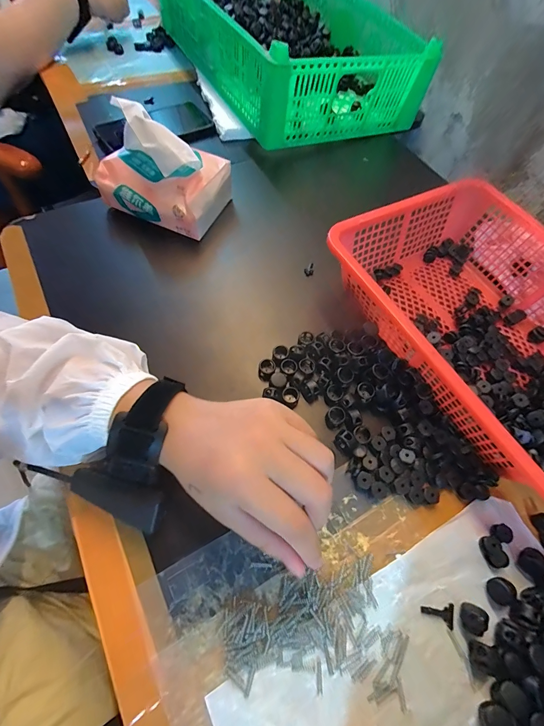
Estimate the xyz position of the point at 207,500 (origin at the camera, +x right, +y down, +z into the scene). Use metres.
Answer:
(-0.041, 0.086, 0.200)

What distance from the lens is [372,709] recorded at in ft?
0.680

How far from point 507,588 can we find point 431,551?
0.172 feet

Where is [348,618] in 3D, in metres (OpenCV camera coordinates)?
(0.055, 0.183, 0.228)

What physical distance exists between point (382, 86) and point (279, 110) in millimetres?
170

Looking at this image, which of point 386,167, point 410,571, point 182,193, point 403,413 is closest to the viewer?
point 410,571

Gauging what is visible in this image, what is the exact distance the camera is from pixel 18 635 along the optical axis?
0.290 meters

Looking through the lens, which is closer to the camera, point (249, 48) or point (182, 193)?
point (182, 193)

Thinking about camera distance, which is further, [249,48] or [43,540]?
[249,48]

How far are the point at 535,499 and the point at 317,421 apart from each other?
7.87 inches

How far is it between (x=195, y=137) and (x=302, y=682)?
0.636 m

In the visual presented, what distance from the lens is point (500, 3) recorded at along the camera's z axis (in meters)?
0.438

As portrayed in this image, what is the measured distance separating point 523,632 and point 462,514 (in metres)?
0.078

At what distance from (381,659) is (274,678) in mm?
75

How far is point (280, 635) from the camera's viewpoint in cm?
21.9

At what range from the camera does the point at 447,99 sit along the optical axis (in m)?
0.546

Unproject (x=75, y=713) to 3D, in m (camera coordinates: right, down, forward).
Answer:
(-0.169, 0.300, 0.273)

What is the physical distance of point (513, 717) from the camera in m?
0.203

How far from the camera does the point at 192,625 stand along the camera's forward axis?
0.221 metres

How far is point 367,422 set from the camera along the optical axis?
30.2 cm

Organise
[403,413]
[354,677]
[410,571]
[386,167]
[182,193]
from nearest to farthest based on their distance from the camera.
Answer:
[354,677] < [410,571] < [403,413] < [182,193] < [386,167]

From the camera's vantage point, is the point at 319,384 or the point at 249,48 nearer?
the point at 319,384

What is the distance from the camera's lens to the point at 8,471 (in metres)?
0.554
